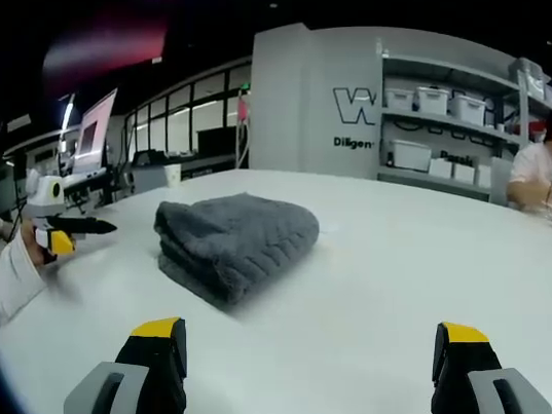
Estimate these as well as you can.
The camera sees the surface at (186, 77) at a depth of 404.3 cm.
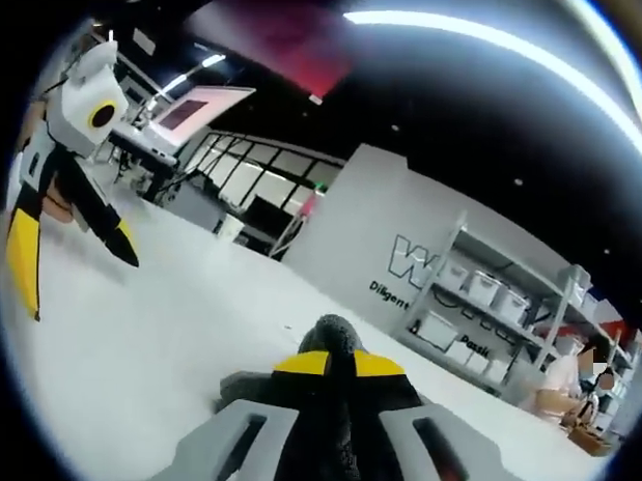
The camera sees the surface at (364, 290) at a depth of 258.4 cm.
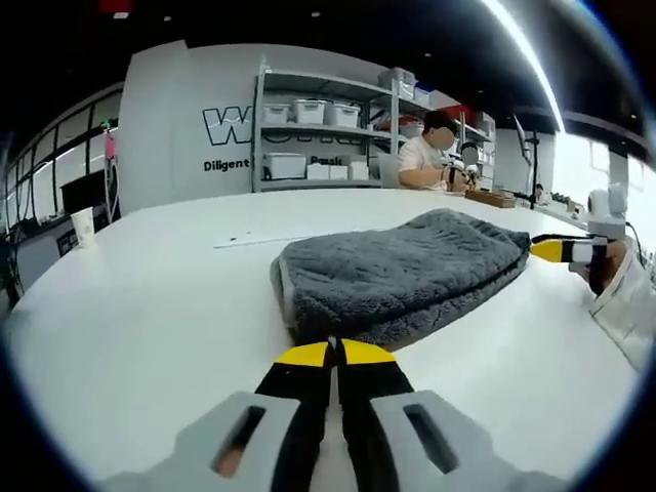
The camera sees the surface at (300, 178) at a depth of 217.9 cm.
